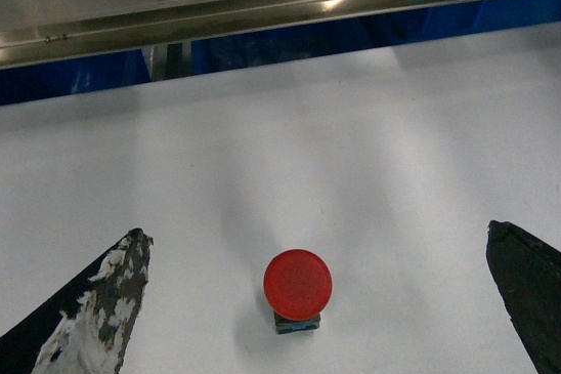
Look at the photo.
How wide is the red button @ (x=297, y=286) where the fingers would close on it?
1.5 in
